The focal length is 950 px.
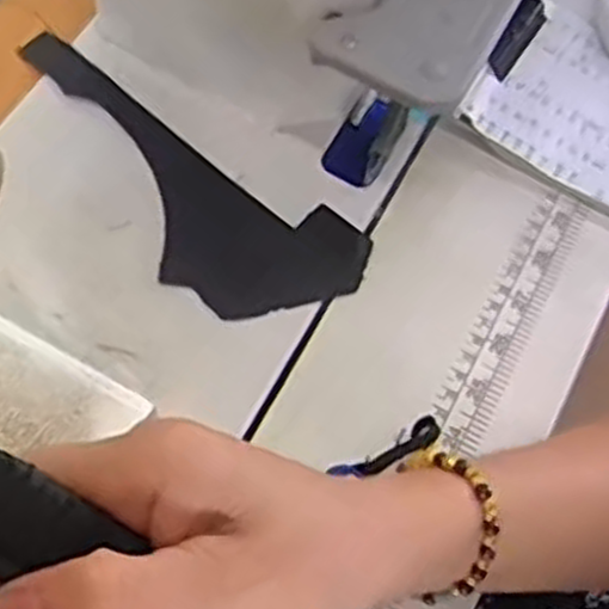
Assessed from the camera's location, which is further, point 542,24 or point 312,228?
point 542,24

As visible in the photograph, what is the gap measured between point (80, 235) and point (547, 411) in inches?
9.11

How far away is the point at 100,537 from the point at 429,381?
0.238m

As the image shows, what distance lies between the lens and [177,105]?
1.626 feet

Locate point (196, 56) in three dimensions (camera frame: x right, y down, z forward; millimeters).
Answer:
(-54, -124, 476)

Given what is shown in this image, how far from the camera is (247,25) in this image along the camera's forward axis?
0.427 metres

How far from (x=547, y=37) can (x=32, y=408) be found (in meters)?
0.335

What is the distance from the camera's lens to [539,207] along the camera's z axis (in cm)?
48.6

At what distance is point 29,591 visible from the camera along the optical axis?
0.716 feet

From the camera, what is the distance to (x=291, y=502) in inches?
9.83

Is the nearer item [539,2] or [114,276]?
[114,276]

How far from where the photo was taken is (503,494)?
34.2 centimetres

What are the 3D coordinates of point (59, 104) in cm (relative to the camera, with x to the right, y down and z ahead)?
(-12.3, -10.1, 48.5)

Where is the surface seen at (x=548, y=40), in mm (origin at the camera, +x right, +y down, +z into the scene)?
(137, -148, 522)

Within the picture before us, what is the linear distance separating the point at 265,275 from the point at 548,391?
0.143 m

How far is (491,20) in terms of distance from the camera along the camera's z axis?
0.412 metres

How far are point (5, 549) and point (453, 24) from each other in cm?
29.7

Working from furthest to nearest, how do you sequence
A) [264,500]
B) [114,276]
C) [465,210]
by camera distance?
[465,210], [114,276], [264,500]

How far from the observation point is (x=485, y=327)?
0.455 meters

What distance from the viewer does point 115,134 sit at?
1.581 feet

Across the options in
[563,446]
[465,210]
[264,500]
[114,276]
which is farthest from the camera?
[465,210]

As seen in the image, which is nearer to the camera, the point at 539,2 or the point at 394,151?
the point at 394,151

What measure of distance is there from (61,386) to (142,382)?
35mm
